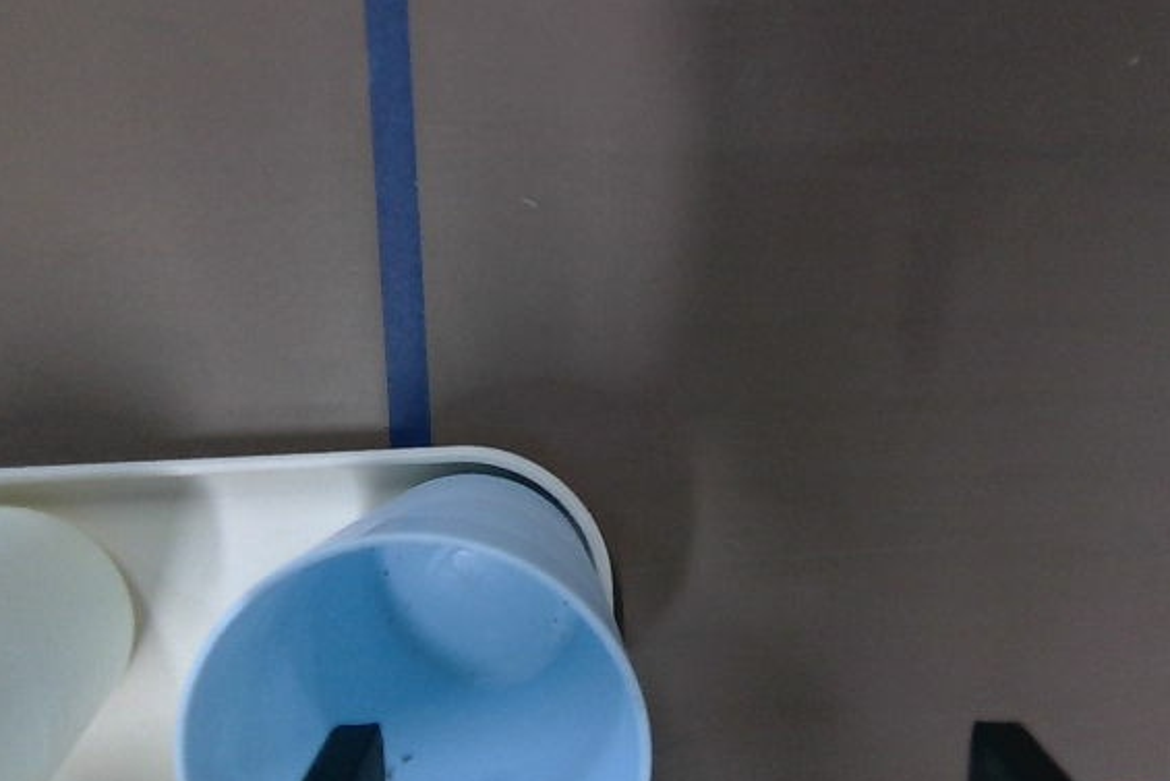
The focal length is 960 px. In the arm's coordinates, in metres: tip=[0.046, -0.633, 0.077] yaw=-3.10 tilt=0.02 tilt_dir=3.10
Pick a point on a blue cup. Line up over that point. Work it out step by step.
Blue cup: at (411, 728)
Where the gripper would land: (656, 593)
Offset right in the picture ~ -0.058 m
Offset up in the picture ~ -0.021 m
Picture right, in the arm's axes = (cos(yaw), sin(yaw)) = (cos(-3.10), sin(-3.10)) = (-0.999, -0.042)
Picture up, in the arm's axes = (-sin(yaw), cos(yaw)) = (0.042, -0.999)
Move = offset right * picture right + offset up * picture up = -0.058 * (-0.999, -0.042) + (-0.021) * (0.042, -0.999) = (0.057, 0.023) m
Goal = tip + move = (0.046, -0.633) + (0.057, 0.023) = (0.103, -0.610) m
Length of the move = sqrt(0.057**2 + 0.023**2) = 0.061 m
Lined up already (within 0.02 m)? 0.061 >= 0.02, so no
